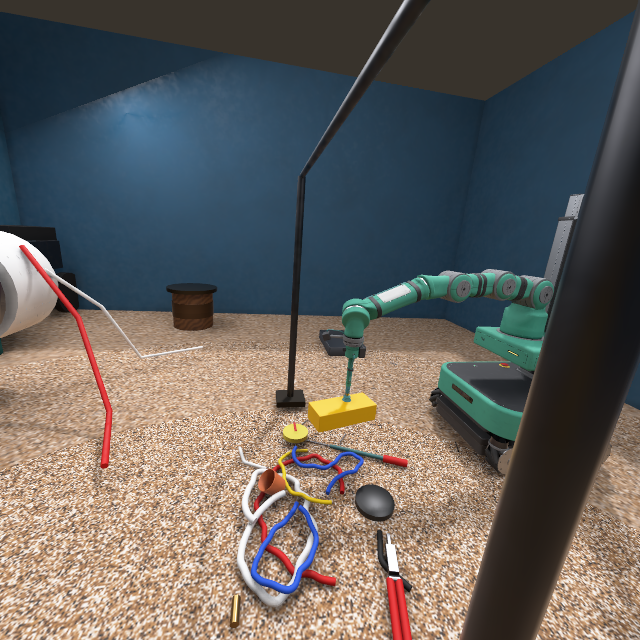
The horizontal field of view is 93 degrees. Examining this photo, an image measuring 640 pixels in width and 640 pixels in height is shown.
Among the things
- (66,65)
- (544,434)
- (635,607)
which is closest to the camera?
(544,434)

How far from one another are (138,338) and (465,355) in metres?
2.510

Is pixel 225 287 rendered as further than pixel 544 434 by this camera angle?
Yes

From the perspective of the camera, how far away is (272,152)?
278.1 cm

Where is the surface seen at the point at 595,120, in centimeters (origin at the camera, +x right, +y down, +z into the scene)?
(181.5, -131.5, 198.4)

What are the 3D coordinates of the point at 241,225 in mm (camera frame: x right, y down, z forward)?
(-757, -911, 2902)

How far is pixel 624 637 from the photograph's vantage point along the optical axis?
672mm

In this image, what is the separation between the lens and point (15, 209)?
8.297 feet

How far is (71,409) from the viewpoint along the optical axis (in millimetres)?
1334

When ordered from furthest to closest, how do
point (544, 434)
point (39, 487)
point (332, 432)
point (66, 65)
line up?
point (66, 65) > point (332, 432) > point (39, 487) > point (544, 434)

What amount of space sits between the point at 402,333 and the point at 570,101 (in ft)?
6.856

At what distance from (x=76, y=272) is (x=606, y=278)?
11.672 feet

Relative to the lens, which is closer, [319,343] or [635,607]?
[635,607]

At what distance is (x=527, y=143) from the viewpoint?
8.188 feet

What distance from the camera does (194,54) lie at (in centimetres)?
248.7

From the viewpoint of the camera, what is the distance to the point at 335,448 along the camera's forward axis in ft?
3.930

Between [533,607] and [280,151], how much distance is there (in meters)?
3.177

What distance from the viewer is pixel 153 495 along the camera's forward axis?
3.078ft

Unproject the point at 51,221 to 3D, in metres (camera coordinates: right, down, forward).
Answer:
(-2.338, -0.858, 2.622)

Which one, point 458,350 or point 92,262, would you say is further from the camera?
point 92,262

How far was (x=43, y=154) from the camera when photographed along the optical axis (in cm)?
248.7

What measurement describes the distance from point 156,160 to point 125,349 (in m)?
1.717

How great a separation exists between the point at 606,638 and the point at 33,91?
4.188 metres
